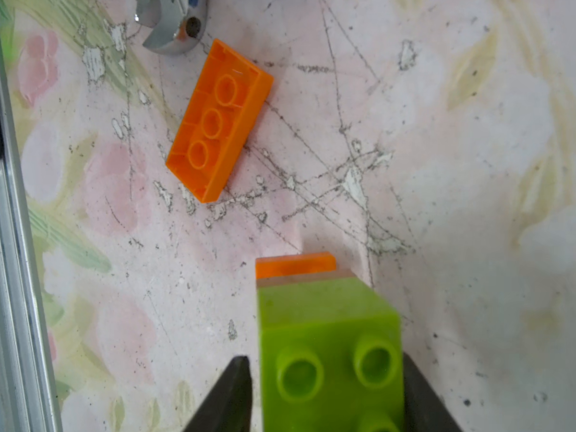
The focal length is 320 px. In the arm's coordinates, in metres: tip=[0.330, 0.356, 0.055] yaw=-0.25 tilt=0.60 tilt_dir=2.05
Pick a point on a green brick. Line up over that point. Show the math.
Green brick: at (332, 381)
Spot straight below the gripper: (317, 373)
Offset right in the image ≈ 0.014 m
Offset up in the image ≈ 0.013 m (measured parallel to the ground, though from here the point appears below the landing spot)
Image right, in the arm's axes = (cos(yaw), sin(yaw)) = (cos(-0.25), sin(-0.25)) = (0.969, -0.247)
Image up, in the arm's axes = (-sin(yaw), cos(yaw)) = (0.247, 0.969)
Move = offset right · image right + offset up · image up = 0.014 · (0.969, -0.247) + 0.013 · (0.247, 0.969) = (0.017, 0.009) m
Target = tip + move = (0.330, 0.356) + (0.017, 0.009) = (0.347, 0.365) m
Length of the move = √(0.017² + 0.009²) = 0.019 m
Already lined up (within 0.02 m)? 0.019 < 0.02, so yes
